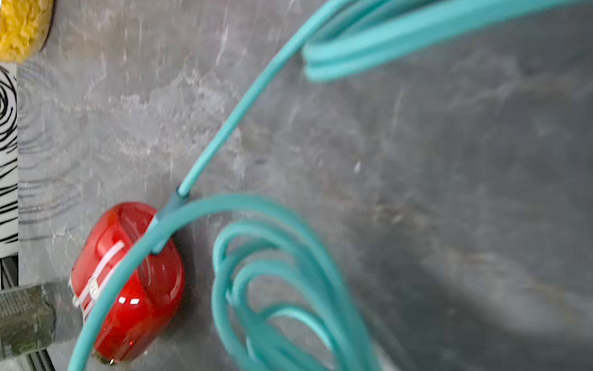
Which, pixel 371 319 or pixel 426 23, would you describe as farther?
pixel 371 319

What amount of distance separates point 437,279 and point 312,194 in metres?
0.04

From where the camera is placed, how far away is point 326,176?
12.5 cm

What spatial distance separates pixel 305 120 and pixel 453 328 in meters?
0.06

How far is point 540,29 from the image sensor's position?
89mm

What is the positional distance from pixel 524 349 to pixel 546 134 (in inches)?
1.57

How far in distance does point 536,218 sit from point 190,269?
0.13 m

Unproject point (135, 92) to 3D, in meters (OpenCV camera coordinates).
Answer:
(-0.078, -0.042, 0.200)

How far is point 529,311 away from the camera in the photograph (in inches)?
3.64

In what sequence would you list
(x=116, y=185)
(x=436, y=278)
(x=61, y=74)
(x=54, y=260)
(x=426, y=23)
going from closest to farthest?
(x=426, y=23), (x=436, y=278), (x=116, y=185), (x=61, y=74), (x=54, y=260)

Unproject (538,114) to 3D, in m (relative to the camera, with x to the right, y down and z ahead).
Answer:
(0.044, -0.012, 0.090)

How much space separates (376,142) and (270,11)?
5.4 centimetres

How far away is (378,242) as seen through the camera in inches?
4.52

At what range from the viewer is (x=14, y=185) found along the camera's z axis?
0.45m

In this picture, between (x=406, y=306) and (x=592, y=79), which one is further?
(x=406, y=306)

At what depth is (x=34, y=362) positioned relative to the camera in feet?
1.29

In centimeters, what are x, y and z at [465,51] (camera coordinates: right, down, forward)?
(3.4, -2.6, 9.8)

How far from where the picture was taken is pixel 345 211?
0.12m

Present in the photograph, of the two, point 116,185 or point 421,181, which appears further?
point 116,185

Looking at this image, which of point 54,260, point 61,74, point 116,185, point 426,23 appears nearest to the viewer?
point 426,23

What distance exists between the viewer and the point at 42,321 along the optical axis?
322 mm

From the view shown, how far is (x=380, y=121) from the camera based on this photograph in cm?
11.2

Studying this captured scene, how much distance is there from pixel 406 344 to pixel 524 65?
64mm
